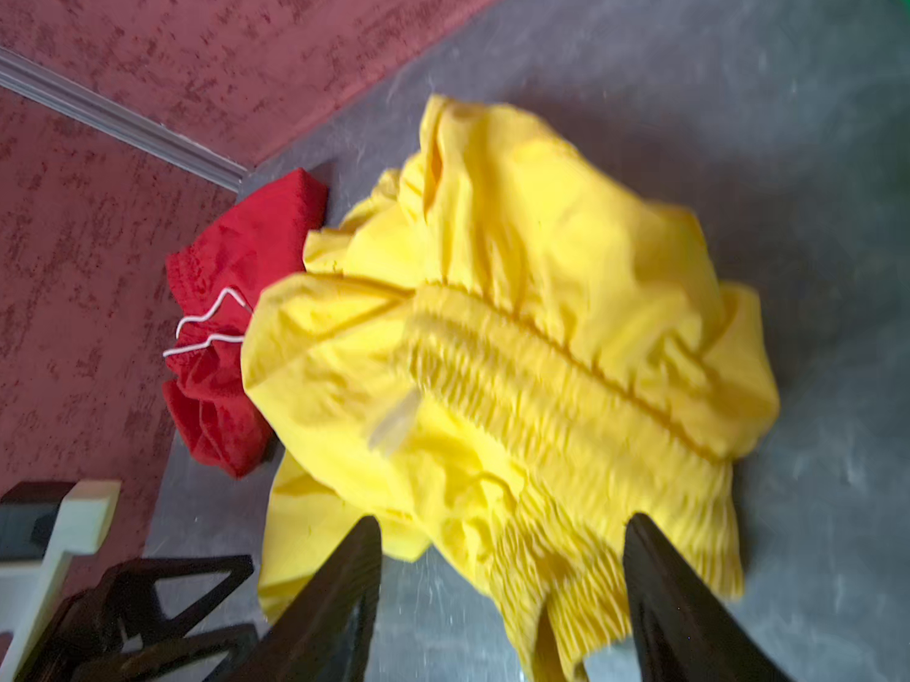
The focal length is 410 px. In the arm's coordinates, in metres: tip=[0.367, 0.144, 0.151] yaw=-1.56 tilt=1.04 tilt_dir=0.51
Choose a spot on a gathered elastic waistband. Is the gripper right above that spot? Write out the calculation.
Gathered elastic waistband: pixel (552, 405)
Where the gripper would land: (677, 509)
Offset right in the picture ≈ -0.024 m
Offset up in the picture ≈ 0.039 m
Picture right, in the arm's axes = (cos(yaw), sin(yaw)) = (cos(-1.56), sin(-1.56)) = (0.011, -1.000)
Picture up, in the arm's axes = (-sin(yaw), cos(yaw)) = (1.000, 0.011)
Move = offset right * picture right + offset up * picture up = -0.024 * (0.011, -1.000) + 0.039 * (1.000, 0.011) = (0.039, 0.024) m
Target = tip + move = (0.367, 0.144) + (0.039, 0.024) = (0.406, 0.168) m
Distance to move = sqrt(0.039^2 + 0.024^2) = 0.046 m
Lined up (within 0.02 m)? 0.046 >= 0.02, so no
